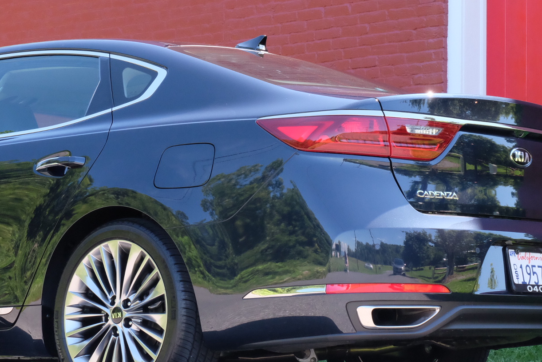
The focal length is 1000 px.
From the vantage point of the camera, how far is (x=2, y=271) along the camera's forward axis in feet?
13.5

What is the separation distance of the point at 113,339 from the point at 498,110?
1700mm

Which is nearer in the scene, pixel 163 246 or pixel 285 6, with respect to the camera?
pixel 163 246

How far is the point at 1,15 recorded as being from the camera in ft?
37.4

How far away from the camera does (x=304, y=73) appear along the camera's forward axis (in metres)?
4.19

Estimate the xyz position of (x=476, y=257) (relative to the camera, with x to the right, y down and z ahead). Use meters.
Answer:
(0.71, 0.26, 3.48)

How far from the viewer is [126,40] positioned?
4.30 metres

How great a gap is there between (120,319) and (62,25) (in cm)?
749

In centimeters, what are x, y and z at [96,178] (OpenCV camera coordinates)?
(-68, -1, 390)

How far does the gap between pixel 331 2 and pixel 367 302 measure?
5.74 metres

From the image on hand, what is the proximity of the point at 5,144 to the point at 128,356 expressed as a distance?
113 centimetres

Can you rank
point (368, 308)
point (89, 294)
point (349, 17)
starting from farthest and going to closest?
point (349, 17) → point (89, 294) → point (368, 308)

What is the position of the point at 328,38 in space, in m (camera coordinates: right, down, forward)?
(0.50, -1.24, 8.71)

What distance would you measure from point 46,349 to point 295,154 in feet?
4.51

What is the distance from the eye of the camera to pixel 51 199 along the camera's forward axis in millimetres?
4000

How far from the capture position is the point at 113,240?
12.7 feet

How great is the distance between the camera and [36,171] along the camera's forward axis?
160 inches

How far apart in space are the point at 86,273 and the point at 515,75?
4.99 metres

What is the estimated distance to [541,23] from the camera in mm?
7872

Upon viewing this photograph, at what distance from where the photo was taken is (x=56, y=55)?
14.6 ft

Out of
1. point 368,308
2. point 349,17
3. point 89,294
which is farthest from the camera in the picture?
point 349,17

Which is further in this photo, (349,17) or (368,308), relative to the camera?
(349,17)

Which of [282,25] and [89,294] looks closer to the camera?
[89,294]
